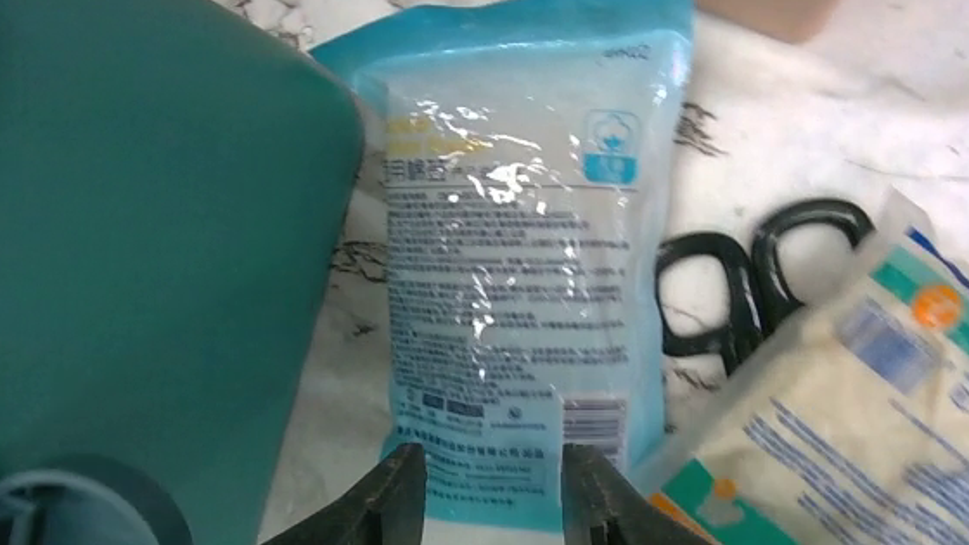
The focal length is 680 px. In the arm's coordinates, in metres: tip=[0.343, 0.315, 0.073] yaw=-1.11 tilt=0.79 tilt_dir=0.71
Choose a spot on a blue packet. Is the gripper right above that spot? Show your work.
Blue packet: pixel (521, 265)
Going straight down, the gripper lands at: (526, 425)
Error right in the image ~ 0.000 m
Error up in the image ~ 0.042 m
Image right, in the arm's axes = (cos(yaw), sin(yaw)) = (cos(-1.11), sin(-1.11)) = (0.445, -0.896)
Image up, in the arm's axes = (-sin(yaw), cos(yaw)) = (0.896, 0.445)
Move = error right * image right + error up * image up = 0.000 * (0.445, -0.896) + 0.042 * (0.896, 0.445) = (0.038, 0.019) m
Target = tip + move = (0.343, 0.315) + (0.038, 0.019) = (0.381, 0.334) m
Distance to move = sqrt(0.038**2 + 0.019**2) = 0.042 m
Lined up (within 0.02 m)? 0.042 >= 0.02, so no
